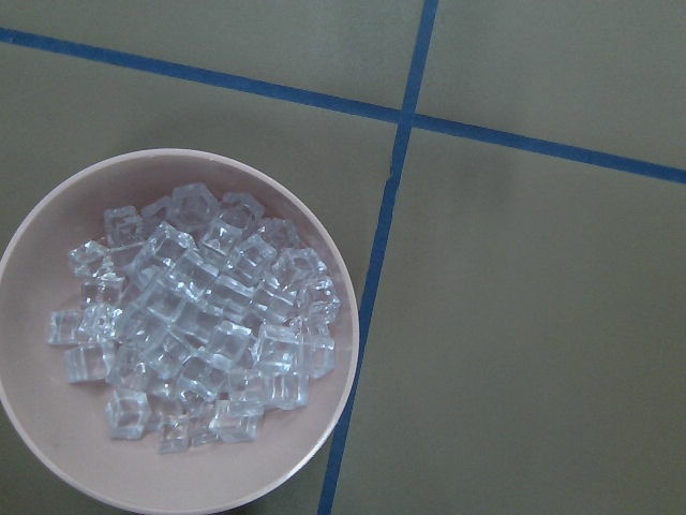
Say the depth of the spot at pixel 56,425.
~29.1 centimetres

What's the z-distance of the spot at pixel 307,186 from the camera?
~36.2 centimetres

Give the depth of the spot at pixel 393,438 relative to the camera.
~37.0 centimetres

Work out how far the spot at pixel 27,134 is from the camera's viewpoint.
~35.8 centimetres

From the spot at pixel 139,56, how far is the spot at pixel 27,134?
~10.0 centimetres

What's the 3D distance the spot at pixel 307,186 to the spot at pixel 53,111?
~19.1 centimetres

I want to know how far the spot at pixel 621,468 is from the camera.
~37.3 centimetres

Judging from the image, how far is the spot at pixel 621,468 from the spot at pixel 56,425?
~39.2 centimetres

